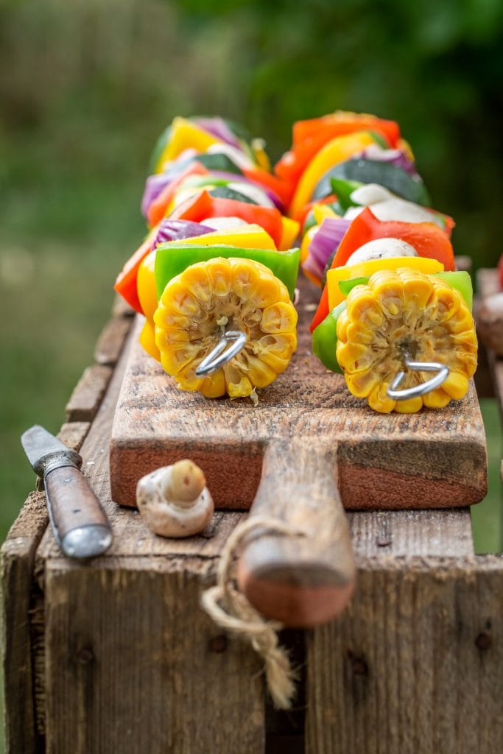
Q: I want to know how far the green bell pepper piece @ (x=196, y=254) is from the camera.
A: 0.563 m
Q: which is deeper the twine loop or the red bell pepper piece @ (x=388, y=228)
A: The red bell pepper piece
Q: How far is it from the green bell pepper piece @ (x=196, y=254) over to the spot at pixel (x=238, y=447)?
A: 0.083 m
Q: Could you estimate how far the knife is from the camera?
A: 0.522 m
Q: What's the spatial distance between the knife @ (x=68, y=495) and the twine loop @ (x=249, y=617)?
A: 0.091 m
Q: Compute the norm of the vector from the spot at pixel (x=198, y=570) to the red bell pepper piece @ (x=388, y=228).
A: 0.190 m
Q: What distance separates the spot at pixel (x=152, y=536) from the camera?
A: 0.513 m
